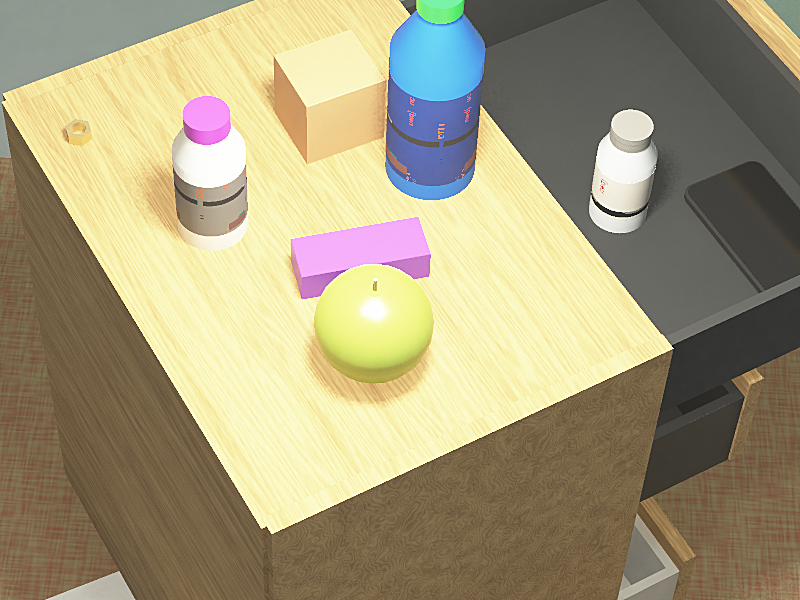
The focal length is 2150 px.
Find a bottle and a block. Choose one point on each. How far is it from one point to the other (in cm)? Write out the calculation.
Bottle: pixel (434, 101), depth ≈ 137.5 cm
Block: pixel (329, 96), depth ≈ 142.9 cm
Difference in the image plane ≈ 6.9 cm
Depth difference = 142.9 - 137.5 = 5.4 cm
Total distance = √(difference in the image plane² + depth difference²) = √(6.9² + 5.4²) = 8.8 cm
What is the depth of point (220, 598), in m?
1.481
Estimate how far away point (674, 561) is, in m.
1.724
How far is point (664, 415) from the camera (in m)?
1.629
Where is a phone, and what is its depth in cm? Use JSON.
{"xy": [751, 222], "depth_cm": 158.6}
